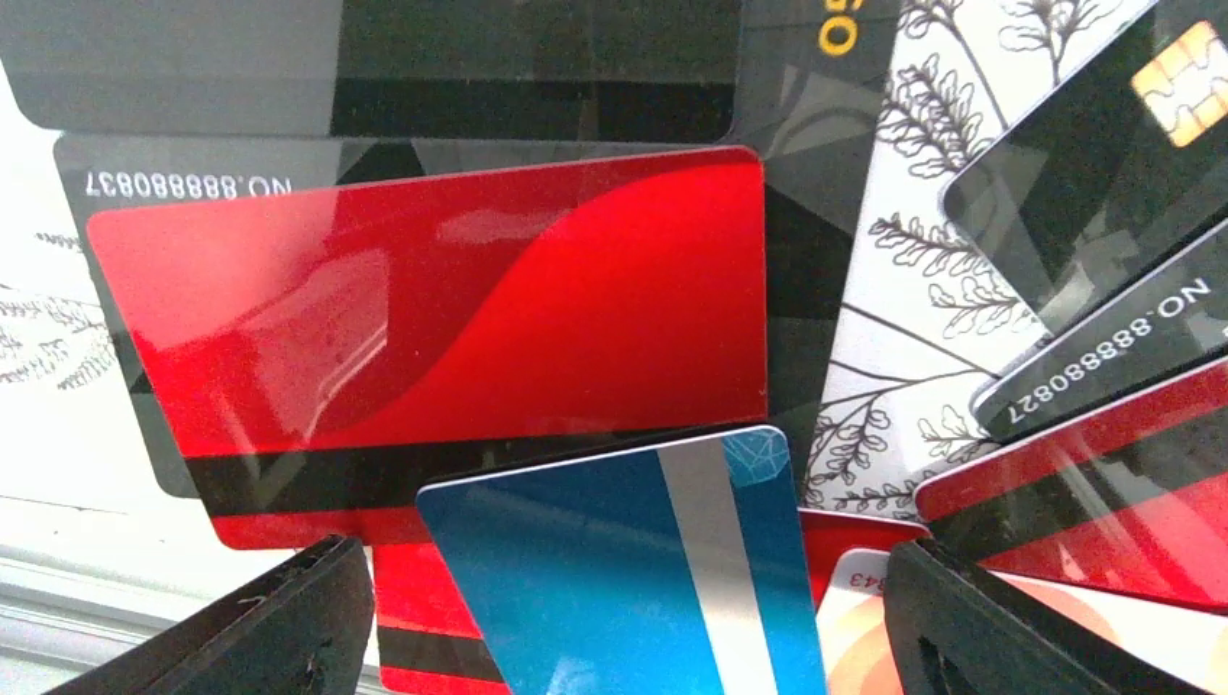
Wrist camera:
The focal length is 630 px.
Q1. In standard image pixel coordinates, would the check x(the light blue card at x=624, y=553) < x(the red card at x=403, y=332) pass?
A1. No.

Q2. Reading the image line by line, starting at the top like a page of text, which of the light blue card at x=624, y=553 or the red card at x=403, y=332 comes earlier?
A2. The red card.

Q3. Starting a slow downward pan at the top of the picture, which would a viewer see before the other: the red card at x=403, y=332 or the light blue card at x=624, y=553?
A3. The red card.

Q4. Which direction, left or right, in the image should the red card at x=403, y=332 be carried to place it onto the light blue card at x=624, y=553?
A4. Right.

